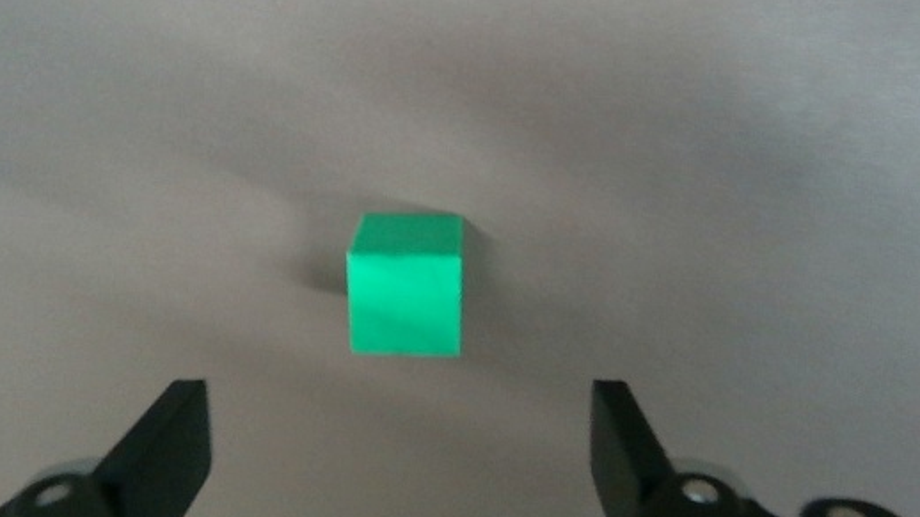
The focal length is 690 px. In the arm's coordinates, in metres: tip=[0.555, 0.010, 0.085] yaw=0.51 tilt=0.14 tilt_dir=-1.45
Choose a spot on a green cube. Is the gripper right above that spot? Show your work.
Green cube: at (405, 256)
Where the gripper would land: (417, 340)
Gap right in the picture ~ -0.003 m
Gap up in the picture ~ 0.027 m
Picture right, in the arm's axes = (cos(yaw), sin(yaw)) = (cos(0.51), sin(0.51)) = (0.873, 0.488)
Picture up, in the arm's axes = (-sin(yaw), cos(yaw)) = (-0.488, 0.873)
Move = gap right * picture right + gap up * picture up = -0.003 * (0.873, 0.488) + 0.027 * (-0.488, 0.873) = (-0.016, 0.022) m
New position = tip + move = (0.555, 0.010) + (-0.016, 0.022) = (0.539, 0.032) m
Length of the move = sqrt((-0.016)**2 + 0.022**2) = 0.027 m
Lined up (within 0.02 m)? 0.027 >= 0.02, so no
